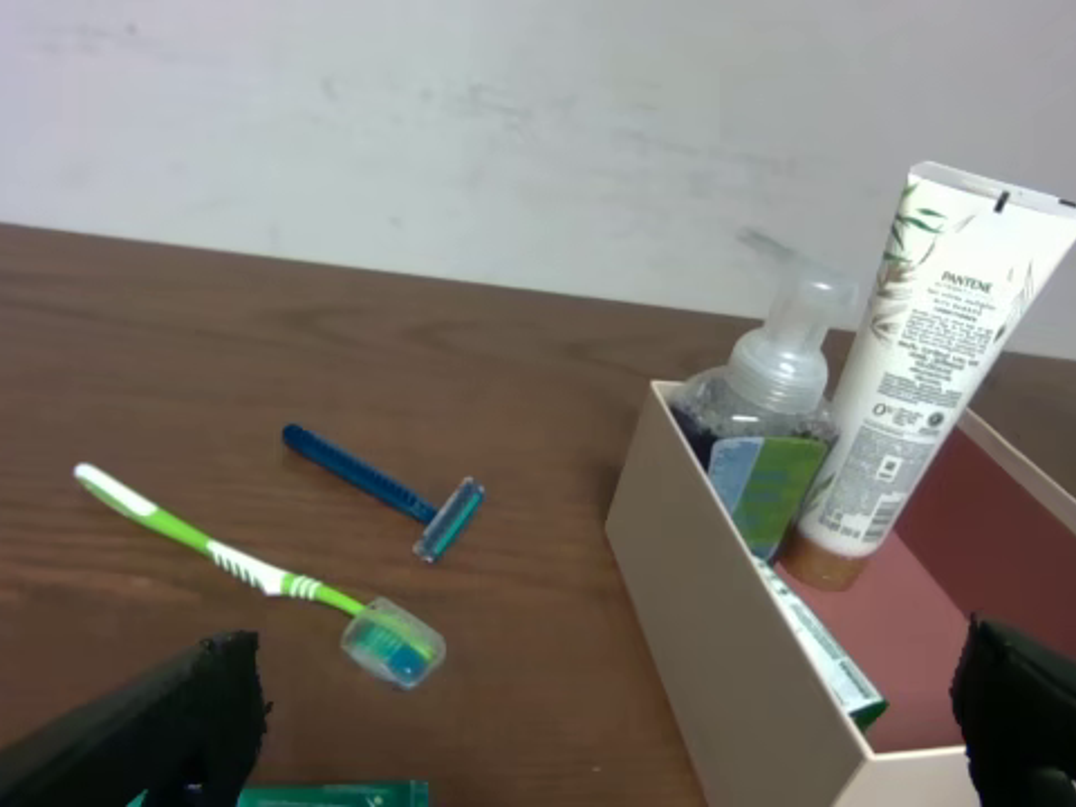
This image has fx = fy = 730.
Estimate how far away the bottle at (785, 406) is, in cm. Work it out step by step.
Physical span ≈ 6.6 cm
Endpoints: (706, 372), (837, 429)
Apparent span = sqrt((837 - 706)^2 + (429 - 372)^2) = 143 px
Depth = focal length * physical span / apparent span = 730 * 6.6 / 143 = 33.7 cm
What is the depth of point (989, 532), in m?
0.38
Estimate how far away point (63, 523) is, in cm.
30.7
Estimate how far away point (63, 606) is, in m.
0.28
